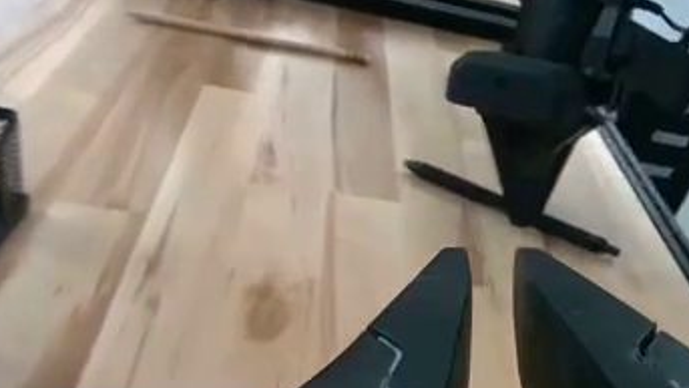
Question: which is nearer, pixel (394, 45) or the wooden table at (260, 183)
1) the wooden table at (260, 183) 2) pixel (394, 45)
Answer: 1)

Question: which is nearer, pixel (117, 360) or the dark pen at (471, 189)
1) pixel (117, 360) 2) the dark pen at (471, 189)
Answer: 1)

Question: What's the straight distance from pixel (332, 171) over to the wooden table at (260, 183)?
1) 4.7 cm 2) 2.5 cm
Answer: 1)

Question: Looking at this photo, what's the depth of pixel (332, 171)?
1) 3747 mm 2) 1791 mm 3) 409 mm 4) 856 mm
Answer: 3)

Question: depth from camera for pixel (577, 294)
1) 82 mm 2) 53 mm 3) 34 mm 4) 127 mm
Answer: 1)

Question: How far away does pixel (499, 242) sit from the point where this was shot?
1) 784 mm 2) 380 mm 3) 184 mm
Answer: 2)

